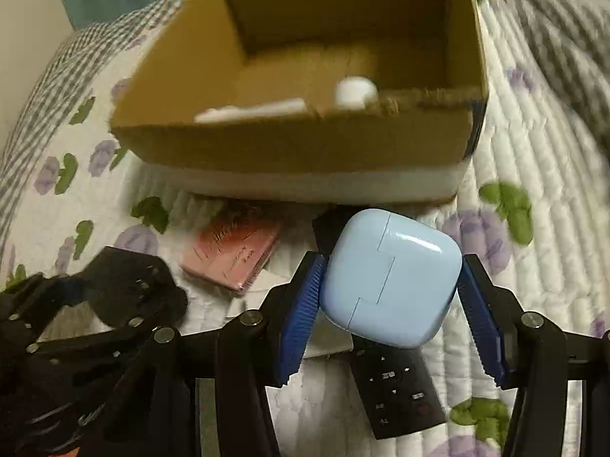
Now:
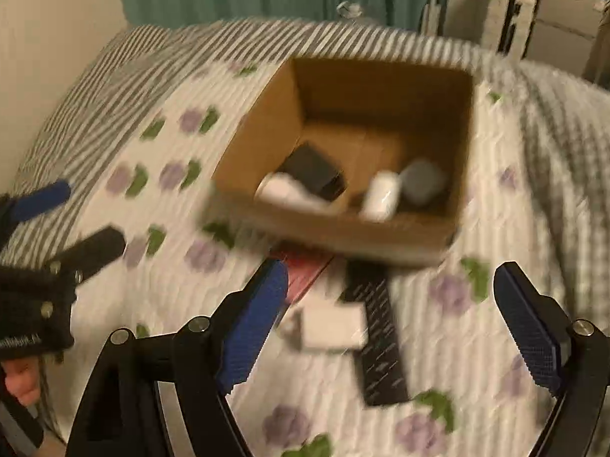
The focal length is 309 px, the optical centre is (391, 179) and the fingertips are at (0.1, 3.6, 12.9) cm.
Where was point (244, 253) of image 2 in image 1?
[179, 232]
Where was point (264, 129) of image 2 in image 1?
[185, 57]
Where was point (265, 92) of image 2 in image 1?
[182, 11]
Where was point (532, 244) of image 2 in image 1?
[576, 154]
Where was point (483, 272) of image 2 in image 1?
[520, 201]
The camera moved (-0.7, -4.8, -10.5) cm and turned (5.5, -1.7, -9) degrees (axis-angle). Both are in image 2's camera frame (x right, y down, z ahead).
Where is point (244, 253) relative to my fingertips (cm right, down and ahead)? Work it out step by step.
Same point in image 1: (179, 232)
Lens distortion: too large to triangulate
Estimated depth ≈ 31.1 cm
Right of the camera ≈ -16.6 cm
Down from the camera ≈ 8.3 cm
From the fingertips = (right, down, depth) - fingertips = (-16.6, 8.3, 31.1) - (0.1, 3.6, 12.9) = (-16.7, 4.7, 18.2) cm
Between the fingers? no
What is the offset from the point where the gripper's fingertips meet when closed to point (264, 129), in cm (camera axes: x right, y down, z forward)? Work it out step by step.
Same point in image 1: (185, 57)
Lens distortion: too large to triangulate
Estimated depth ≈ 32.1 cm
Right of the camera ≈ -14.3 cm
Down from the camera ≈ -5.6 cm
From the fingertips = (right, down, depth) - fingertips = (-14.3, -5.6, 32.1) - (0.1, 3.6, 12.9) = (-14.4, -9.2, 19.2) cm
Between the fingers? no
